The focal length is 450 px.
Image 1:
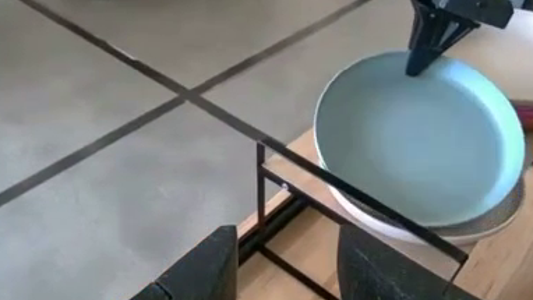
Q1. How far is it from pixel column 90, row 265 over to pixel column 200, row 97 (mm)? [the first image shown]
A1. About 1108 mm.

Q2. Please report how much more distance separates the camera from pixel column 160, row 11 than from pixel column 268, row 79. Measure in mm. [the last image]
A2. About 654 mm.

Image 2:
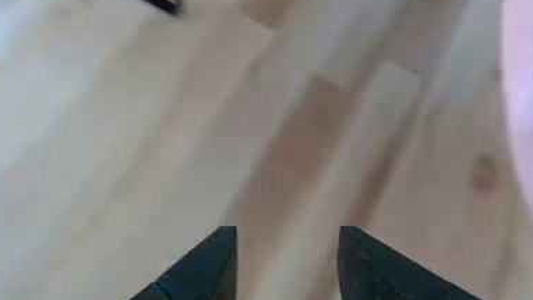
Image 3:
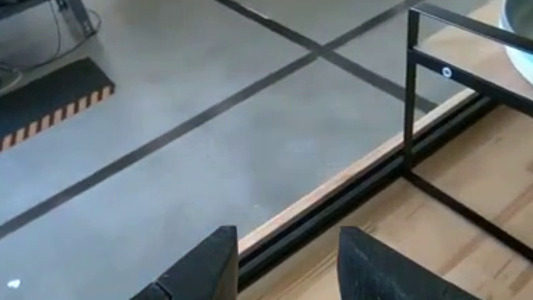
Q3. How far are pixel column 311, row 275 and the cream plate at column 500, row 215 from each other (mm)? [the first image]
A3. About 219 mm.

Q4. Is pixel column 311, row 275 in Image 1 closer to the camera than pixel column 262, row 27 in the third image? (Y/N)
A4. Y.

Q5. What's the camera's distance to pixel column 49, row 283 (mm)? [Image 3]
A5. About 1477 mm.

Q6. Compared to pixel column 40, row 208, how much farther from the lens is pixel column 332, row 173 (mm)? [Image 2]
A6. About 49 mm.

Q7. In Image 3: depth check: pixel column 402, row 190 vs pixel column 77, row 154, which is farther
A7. Pixel column 77, row 154.

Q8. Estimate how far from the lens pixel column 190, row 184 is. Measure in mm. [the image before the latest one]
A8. About 299 mm.

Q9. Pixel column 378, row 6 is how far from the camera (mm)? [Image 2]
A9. About 411 mm.

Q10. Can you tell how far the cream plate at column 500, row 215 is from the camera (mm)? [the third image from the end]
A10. About 389 mm.

